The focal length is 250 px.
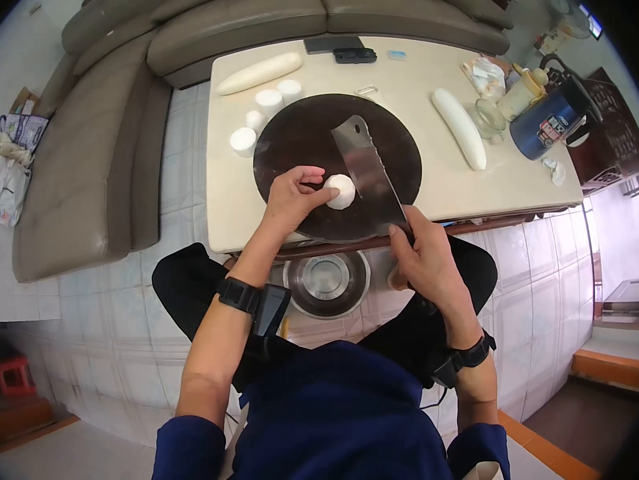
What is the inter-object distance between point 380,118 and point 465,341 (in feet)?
1.371

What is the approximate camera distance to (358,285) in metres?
0.868

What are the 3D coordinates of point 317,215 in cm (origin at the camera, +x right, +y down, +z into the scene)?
(-0.4, -4.2, 41.4)

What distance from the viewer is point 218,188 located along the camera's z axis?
0.464 m

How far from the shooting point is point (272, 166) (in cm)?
43.1

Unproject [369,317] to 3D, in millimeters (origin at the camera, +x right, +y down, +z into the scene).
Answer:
(194, 292, 892)

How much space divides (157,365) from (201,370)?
972 mm

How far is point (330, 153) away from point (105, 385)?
5.608 ft

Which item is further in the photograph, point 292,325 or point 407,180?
point 292,325

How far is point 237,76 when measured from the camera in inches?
18.89

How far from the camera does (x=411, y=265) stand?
261 millimetres

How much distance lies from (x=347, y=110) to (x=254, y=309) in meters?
0.403

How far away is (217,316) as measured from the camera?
0.924 feet

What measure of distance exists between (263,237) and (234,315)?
0.109 metres

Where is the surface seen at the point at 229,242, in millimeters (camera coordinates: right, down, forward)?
(-171, 4, 447)

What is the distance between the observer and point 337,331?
85.9cm

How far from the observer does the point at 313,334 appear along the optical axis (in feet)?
2.759

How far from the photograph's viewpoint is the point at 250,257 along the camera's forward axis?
31.4cm

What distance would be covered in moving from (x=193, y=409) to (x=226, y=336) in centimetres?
10.6
